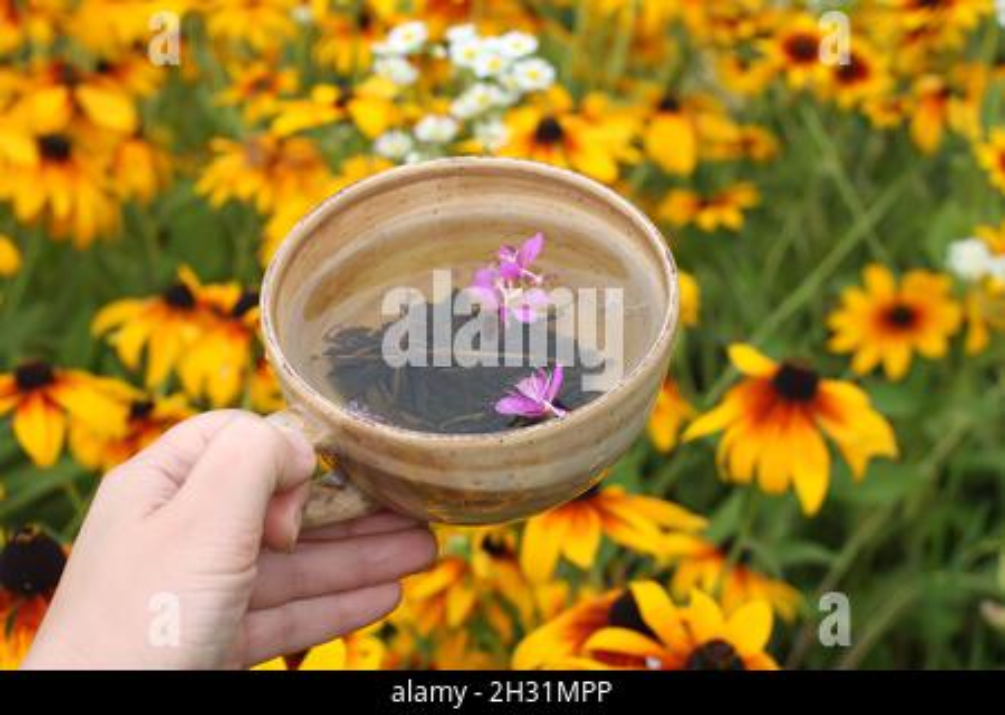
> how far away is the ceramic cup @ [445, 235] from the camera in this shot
23.7 inches
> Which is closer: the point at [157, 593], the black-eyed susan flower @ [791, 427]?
the point at [157, 593]
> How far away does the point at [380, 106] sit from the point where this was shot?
35.2 inches
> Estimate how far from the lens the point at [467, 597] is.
28.9 inches
